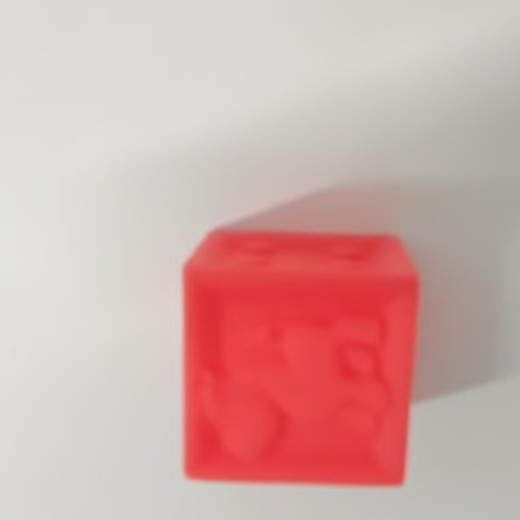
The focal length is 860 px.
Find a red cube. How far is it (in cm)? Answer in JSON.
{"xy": [301, 318], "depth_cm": 19.7}
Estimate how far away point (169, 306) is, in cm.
24.5
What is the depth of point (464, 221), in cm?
23.8
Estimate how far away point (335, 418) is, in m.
0.204
